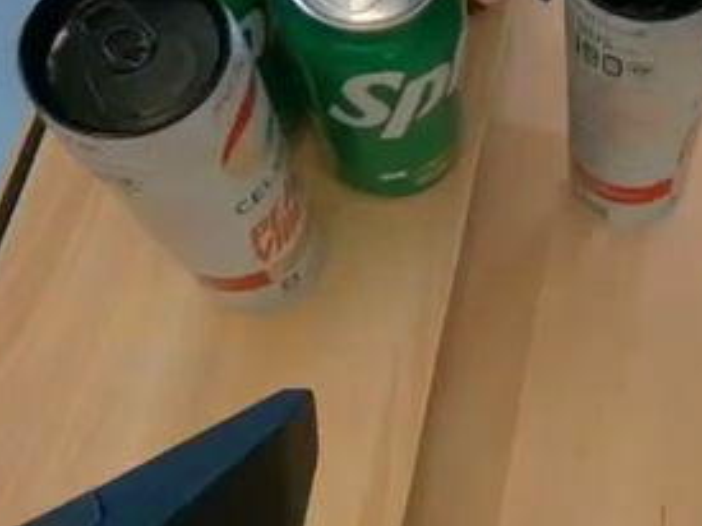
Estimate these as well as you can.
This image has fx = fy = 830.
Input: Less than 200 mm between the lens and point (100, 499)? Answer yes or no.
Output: yes
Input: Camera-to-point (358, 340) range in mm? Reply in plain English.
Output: That's 357 mm.
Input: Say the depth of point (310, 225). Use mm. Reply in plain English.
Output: 339 mm, roughly.
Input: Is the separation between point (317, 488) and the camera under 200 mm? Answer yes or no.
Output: no
